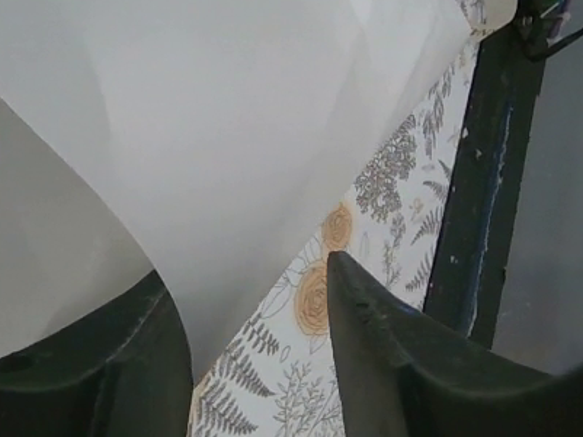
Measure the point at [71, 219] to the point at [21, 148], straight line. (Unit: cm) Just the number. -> 3.1
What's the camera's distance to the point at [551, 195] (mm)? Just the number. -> 601
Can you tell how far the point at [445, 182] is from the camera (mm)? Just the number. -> 416
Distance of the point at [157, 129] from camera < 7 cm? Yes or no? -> No.
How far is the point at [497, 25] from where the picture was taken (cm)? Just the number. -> 45.0
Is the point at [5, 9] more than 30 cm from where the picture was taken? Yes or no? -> No.
